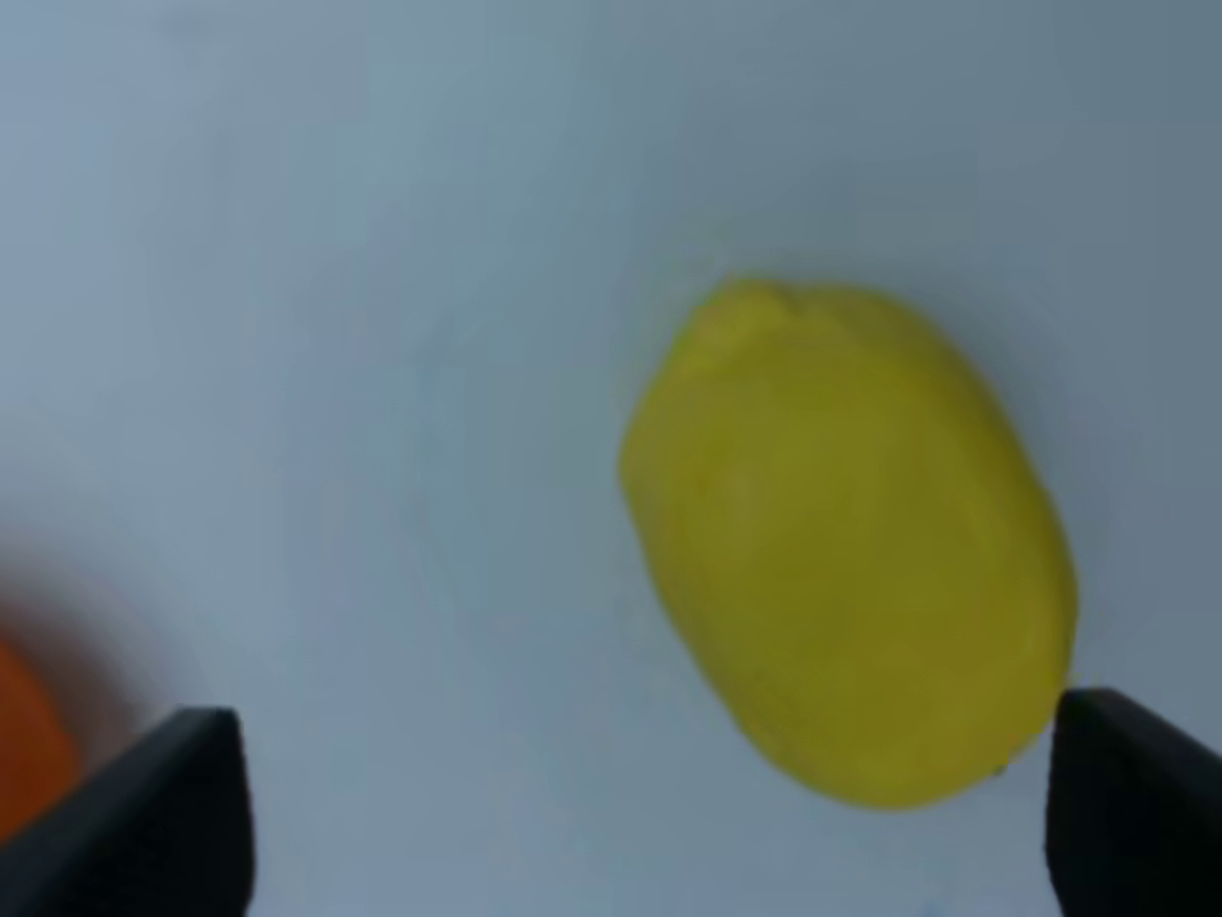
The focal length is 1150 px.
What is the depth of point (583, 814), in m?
0.231
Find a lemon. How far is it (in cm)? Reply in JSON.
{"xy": [852, 553], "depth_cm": 15.9}
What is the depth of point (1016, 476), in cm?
16.8
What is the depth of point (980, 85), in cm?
19.2
